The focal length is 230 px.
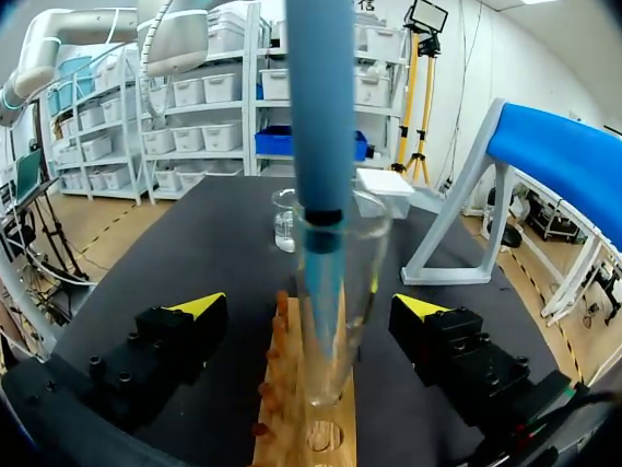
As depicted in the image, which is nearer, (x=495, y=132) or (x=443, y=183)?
(x=495, y=132)

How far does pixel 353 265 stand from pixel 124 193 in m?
2.958

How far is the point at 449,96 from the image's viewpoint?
173.0 cm

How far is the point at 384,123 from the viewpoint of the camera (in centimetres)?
197.1

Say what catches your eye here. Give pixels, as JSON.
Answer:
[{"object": "rack", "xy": [306, 421]}, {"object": "beaker", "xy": [285, 224]}, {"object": "clear test tube", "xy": [355, 290]}]

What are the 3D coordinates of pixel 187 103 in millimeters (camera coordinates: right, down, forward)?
(-1076, -1102, 1551)

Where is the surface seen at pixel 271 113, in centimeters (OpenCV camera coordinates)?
(-38.9, -117.4, 202.4)

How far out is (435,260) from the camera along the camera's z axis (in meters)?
0.353

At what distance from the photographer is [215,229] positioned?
0.407m

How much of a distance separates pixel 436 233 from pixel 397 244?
12.7 cm

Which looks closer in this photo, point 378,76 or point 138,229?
point 378,76

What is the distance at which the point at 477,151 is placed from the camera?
0.657 feet

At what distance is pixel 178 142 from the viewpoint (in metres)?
1.694

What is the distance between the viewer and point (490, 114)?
0.175 meters

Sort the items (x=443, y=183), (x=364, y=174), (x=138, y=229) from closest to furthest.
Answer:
(x=364, y=174) → (x=138, y=229) → (x=443, y=183)

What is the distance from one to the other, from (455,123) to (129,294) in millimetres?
2704

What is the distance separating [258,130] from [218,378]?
6.436 feet

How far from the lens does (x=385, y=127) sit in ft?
6.437
